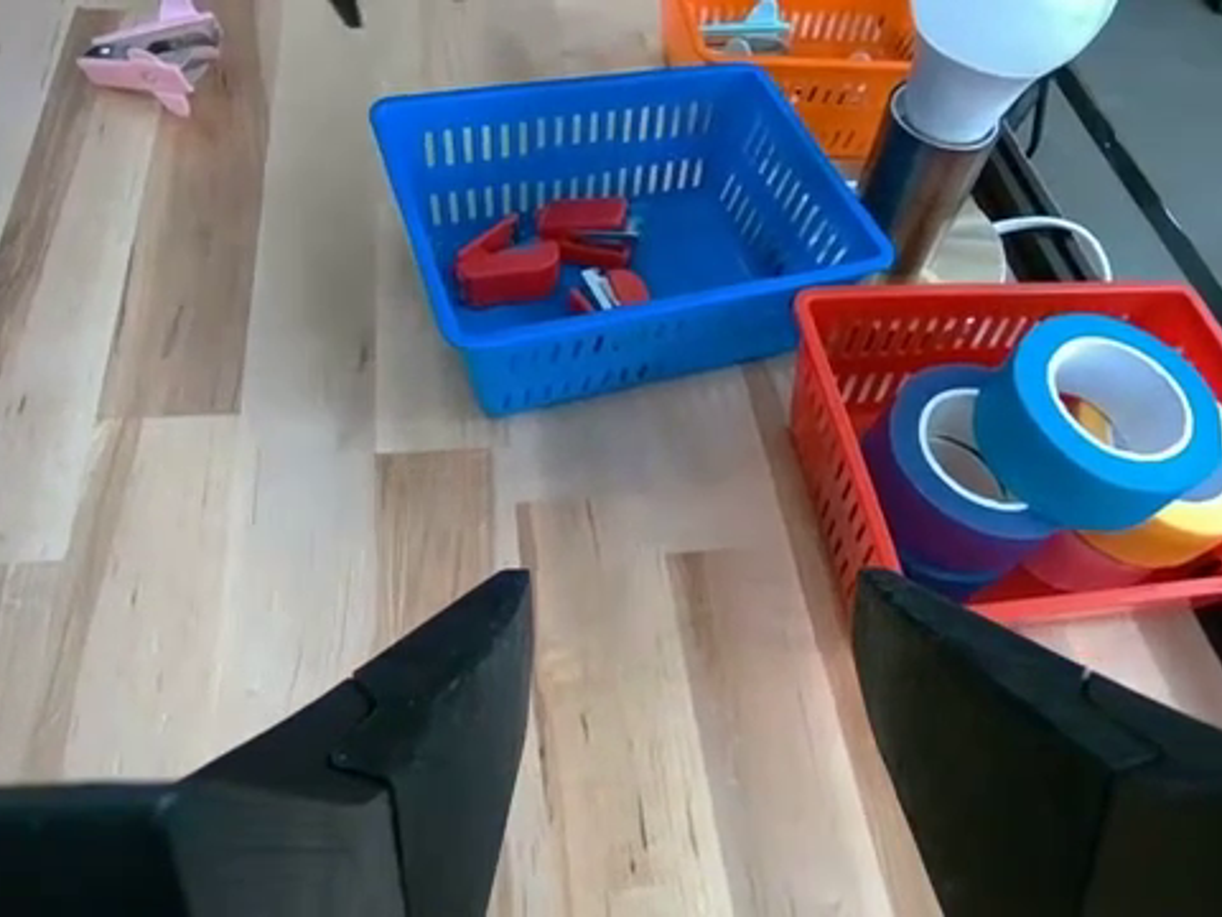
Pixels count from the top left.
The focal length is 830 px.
From the image, the width of the blue tape roll at (1095, 485) is estimated at 5.6 cm.
Between the blue tape roll at (1095, 485) and the blue basket at (688, 141), the more distant from the lens is the blue basket.
The estimated distance from the yellow roll at (1202, 520) to the red basket at (879, 329) is 11.1 cm.
